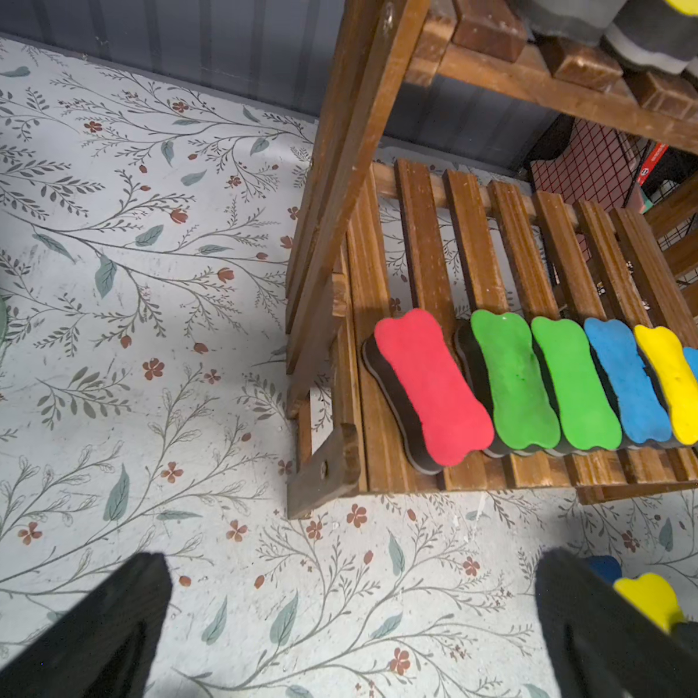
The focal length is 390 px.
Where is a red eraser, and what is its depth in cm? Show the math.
Pixel: (457, 425)
Edges: (400, 317), (468, 453)
Span in the image = √((468 − 400)² + (453 − 317)²) = 152 px
Physical span ≈ 6.6 cm
Distance from the camera = focal length × physical span ÷ span in the image = 390 × 6.6 ÷ 152 = 16.9 cm
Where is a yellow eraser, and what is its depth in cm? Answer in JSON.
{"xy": [693, 420], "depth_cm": 22.1}
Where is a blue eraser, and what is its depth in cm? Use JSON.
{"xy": [643, 417], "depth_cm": 21.1}
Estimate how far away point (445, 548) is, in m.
0.320
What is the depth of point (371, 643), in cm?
27.8
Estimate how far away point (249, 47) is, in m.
0.458
